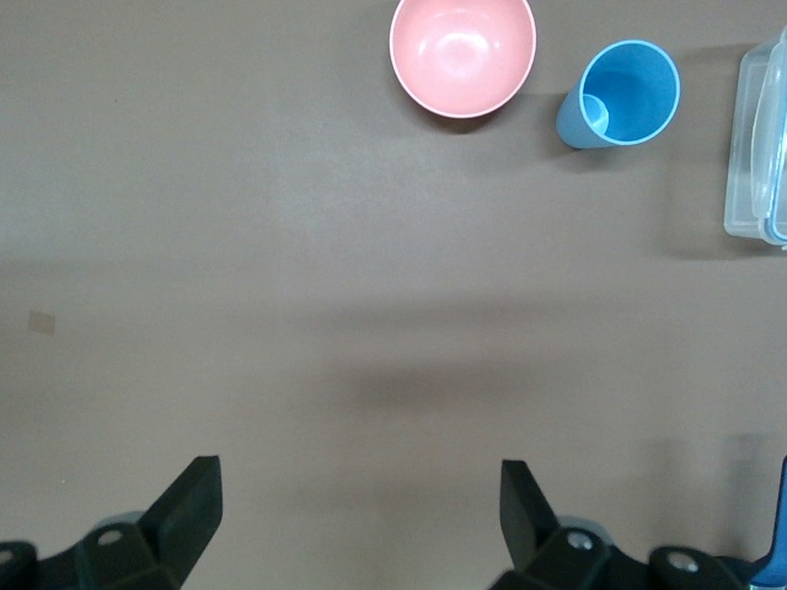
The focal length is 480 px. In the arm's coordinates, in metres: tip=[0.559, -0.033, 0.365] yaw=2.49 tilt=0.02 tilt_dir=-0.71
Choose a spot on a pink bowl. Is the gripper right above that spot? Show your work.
Pink bowl: at (462, 54)
Spot straight below the gripper: (391, 313)
Error right in the image ≈ 0.076 m
Error up in the image ≈ 0.265 m
Image right, in the arm's axes = (cos(yaw), sin(yaw)) = (cos(2.49), sin(2.49)) = (-0.795, 0.606)
Image up, in the arm's axes = (-sin(yaw), cos(yaw)) = (-0.606, -0.795)
Move = error right × image right + error up × image up = 0.076 × (-0.795, 0.606) + 0.265 × (-0.606, -0.795) = (-0.221, -0.165) m
Target = tip + move = (0.559, -0.033) + (-0.221, -0.165) = (0.338, -0.198) m
Distance to move = √((-0.221)² + (-0.165)²) = 0.276 m
Lined up (within 0.02 m)? 0.276 ≥ 0.02, so no
